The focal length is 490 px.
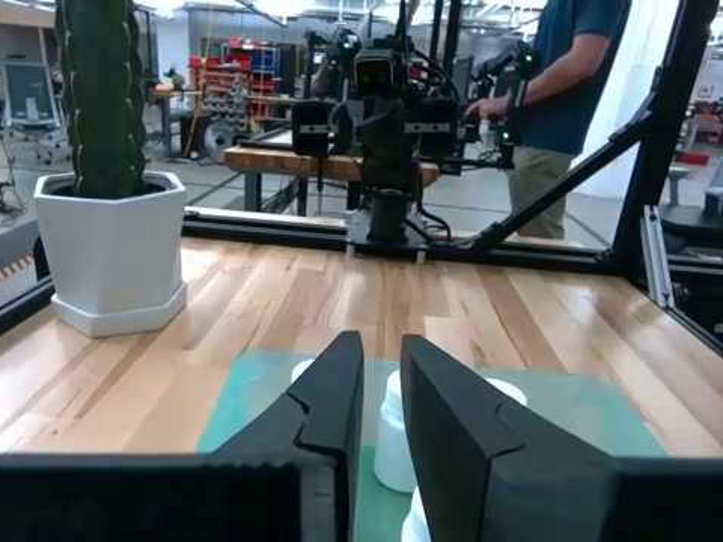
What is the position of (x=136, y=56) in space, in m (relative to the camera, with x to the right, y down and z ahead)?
(-0.208, -0.198, 0.439)

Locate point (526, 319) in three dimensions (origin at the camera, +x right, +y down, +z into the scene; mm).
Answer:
(195, 58, 587)

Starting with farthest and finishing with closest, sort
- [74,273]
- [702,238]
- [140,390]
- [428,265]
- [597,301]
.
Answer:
[702,238] → [428,265] → [597,301] → [74,273] → [140,390]

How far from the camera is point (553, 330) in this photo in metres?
0.566

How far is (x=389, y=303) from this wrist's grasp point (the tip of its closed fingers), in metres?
0.492

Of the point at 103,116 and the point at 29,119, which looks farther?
the point at 29,119

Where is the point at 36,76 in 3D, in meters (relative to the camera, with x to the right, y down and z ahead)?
(-2.997, -1.800, 4.350)

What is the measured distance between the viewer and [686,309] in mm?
769

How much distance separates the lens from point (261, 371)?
0.336m

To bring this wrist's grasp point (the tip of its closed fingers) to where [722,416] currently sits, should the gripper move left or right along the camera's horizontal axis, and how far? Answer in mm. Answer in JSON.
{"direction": "right", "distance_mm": 307}

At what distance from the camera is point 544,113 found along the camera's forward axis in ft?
5.189

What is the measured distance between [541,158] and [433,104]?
1.212m

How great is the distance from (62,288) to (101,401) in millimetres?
149

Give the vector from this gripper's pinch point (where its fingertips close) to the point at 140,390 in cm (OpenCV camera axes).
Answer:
(-19.0, 8.0, 28.8)

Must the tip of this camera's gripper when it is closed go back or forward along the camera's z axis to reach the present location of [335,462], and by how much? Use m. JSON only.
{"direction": "back", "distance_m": 0.050}

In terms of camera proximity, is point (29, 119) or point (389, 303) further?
point (29, 119)

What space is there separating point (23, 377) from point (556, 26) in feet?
5.519

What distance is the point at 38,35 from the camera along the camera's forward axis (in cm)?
452.4

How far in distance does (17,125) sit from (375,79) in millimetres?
5091

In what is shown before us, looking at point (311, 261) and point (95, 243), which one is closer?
point (95, 243)

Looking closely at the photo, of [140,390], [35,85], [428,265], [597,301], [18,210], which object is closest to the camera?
[140,390]

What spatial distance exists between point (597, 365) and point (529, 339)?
7.1 centimetres

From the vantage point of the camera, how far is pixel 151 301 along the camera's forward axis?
48.4 cm

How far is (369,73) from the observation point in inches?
21.87

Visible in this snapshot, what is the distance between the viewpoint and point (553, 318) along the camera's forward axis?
1.961 feet

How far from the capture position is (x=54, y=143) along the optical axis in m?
5.035

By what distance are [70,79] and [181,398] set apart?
11.49 inches
